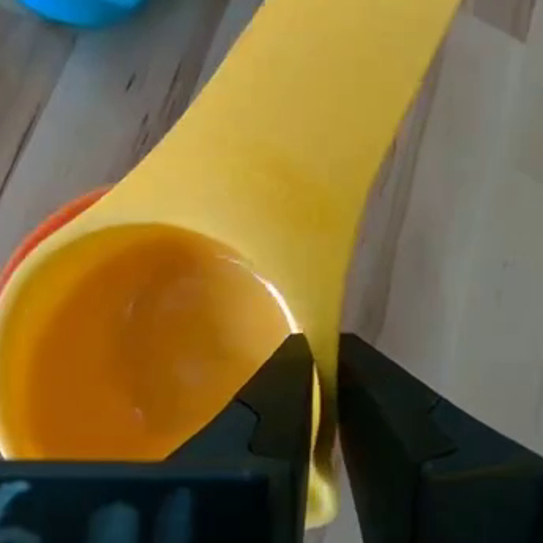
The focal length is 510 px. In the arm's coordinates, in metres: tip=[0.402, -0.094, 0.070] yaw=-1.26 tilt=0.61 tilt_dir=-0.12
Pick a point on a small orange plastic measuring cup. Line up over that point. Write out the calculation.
Small orange plastic measuring cup: at (153, 302)
Spot straight below the gripper: (248, 364)
Error right in the picture ≈ -0.036 m
Error up in the picture ≈ 0.013 m
Picture right, in the arm's axes = (cos(yaw), sin(yaw)) = (cos(-1.26), sin(-1.26)) = (0.306, -0.952)
Picture up, in the arm's axes = (-sin(yaw), cos(yaw)) = (0.952, 0.306)
Move = error right * picture right + error up * picture up = -0.036 * (0.306, -0.952) + 0.013 * (0.952, 0.306) = (0.001, 0.038) m
Goal = tip + move = (0.402, -0.094) + (0.001, 0.038) = (0.403, -0.056) m
Distance to move = sqrt(0.001^2 + 0.038^2) = 0.038 m
Lined up before moving (within 0.02 m)? 0.038 >= 0.02, so no
